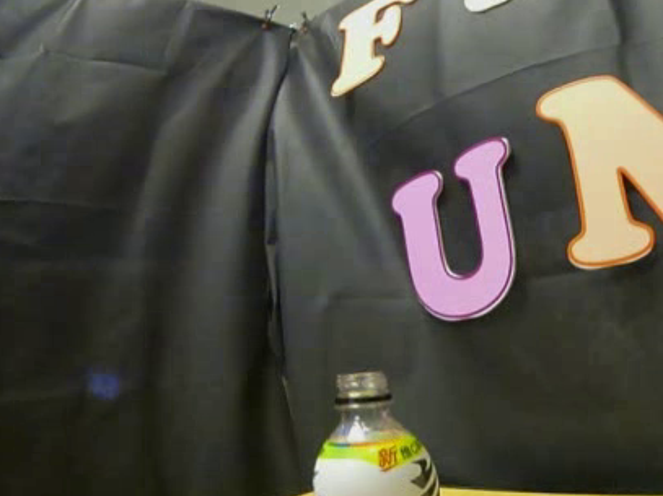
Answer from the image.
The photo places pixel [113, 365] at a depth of 105.1 cm.
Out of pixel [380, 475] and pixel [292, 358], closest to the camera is pixel [380, 475].
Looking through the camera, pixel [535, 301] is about 72.9 cm away.
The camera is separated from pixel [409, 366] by 89.7 cm.
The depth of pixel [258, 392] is 112.9 cm.
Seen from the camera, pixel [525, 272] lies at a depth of 75.3 cm.
